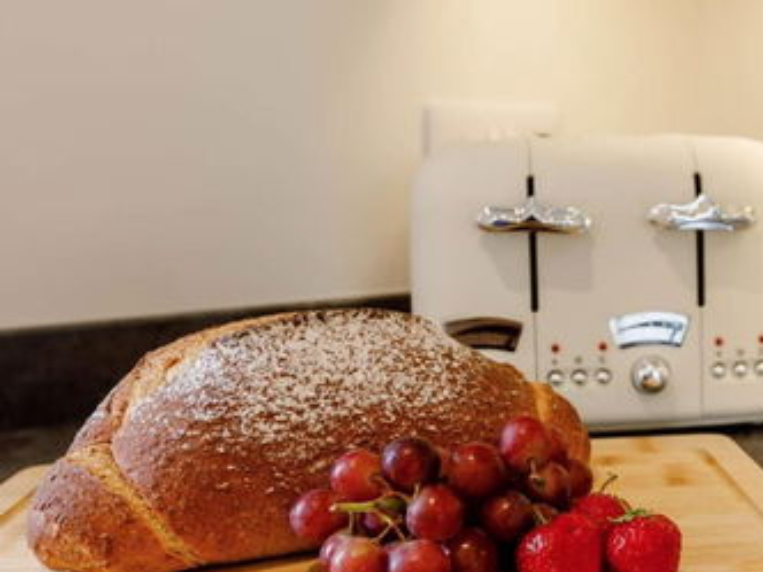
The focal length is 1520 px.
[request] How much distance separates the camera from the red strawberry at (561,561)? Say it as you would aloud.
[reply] seventy-one centimetres
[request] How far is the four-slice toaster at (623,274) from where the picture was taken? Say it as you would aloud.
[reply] one hundred centimetres
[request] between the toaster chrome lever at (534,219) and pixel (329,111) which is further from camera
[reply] pixel (329,111)
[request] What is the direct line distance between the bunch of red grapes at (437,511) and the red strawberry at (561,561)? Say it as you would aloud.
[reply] six centimetres
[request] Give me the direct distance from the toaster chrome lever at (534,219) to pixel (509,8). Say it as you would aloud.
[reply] thirty-five centimetres
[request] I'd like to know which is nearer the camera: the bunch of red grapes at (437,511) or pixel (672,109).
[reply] the bunch of red grapes at (437,511)
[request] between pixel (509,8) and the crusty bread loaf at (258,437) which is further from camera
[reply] pixel (509,8)
